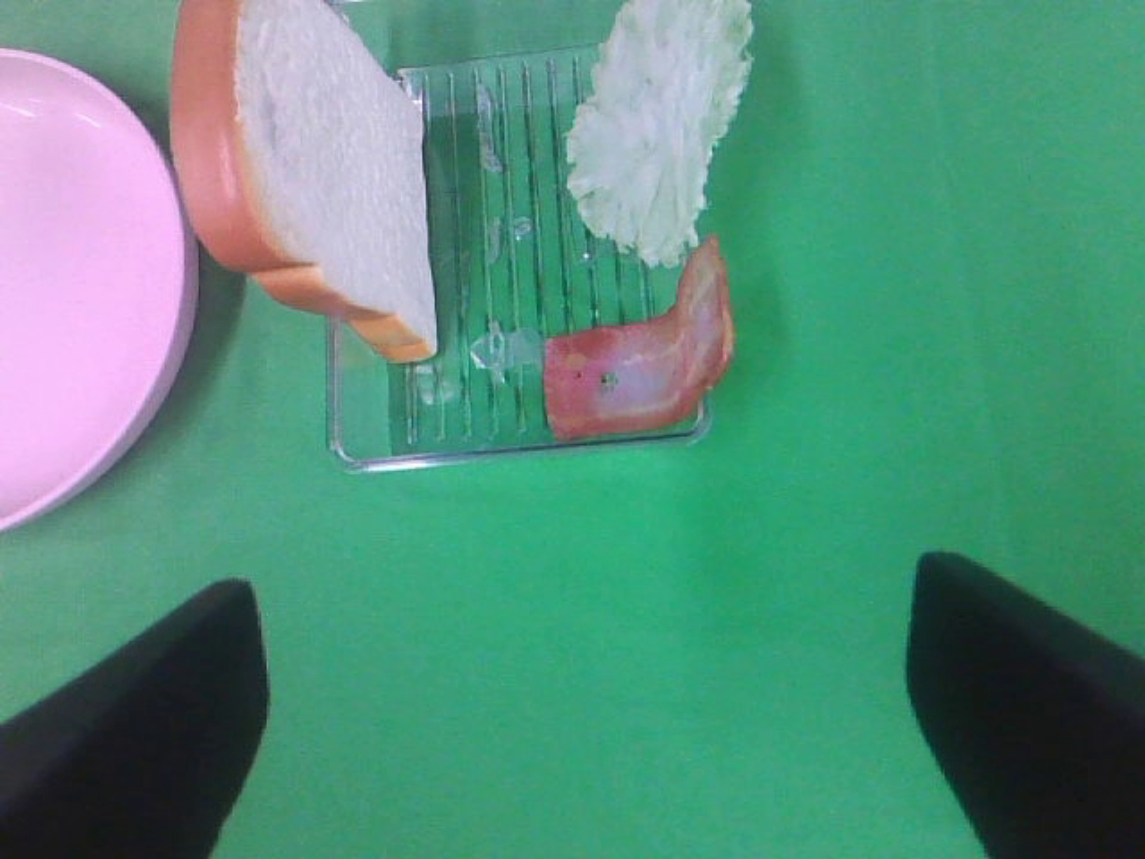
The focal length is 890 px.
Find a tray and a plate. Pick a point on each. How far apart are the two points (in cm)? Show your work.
Tray: pixel (523, 276), depth: about 36.3 cm
Plate: pixel (97, 246), depth: about 36.6 cm
Difference in the image plane: about 17.3 cm
Depth difference = 36.6 - 36.3 = 0.3 cm
Distance = sqrt(difference in the image plane^2 + depth difference^2) = sqrt(17.3^2 + 0.3^2) = 17.3 cm
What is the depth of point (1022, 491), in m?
0.33
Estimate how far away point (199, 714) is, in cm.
10.1
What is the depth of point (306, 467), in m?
0.36
